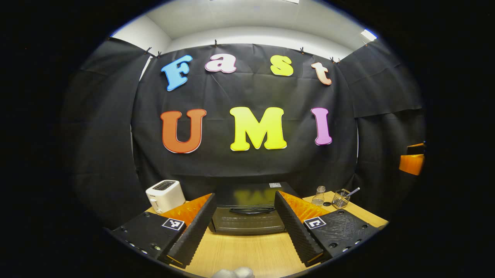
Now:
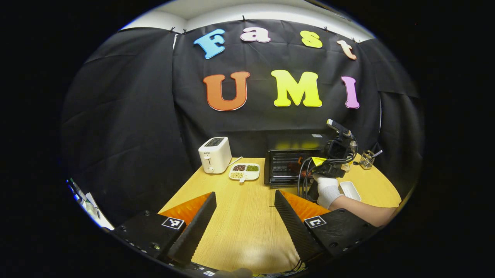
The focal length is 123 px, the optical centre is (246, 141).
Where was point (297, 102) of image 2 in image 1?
[257, 145]
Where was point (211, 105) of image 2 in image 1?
[165, 146]
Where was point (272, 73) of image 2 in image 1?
[231, 111]
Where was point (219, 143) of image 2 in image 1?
[167, 187]
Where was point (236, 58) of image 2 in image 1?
[196, 93]
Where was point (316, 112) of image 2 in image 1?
[279, 155]
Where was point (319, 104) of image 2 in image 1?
[283, 145]
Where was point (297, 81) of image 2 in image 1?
[258, 119]
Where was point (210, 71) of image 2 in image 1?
[168, 106]
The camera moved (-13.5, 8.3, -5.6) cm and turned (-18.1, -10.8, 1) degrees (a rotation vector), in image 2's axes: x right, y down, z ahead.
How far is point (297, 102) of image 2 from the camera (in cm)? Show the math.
Match in image 1: (257, 145)
Lens distortion: too large to triangulate
Estimated depth ≈ 68.5 cm
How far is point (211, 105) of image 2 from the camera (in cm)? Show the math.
Match in image 1: (165, 146)
Lens distortion: too large to triangulate
Estimated depth ≈ 73.4 cm
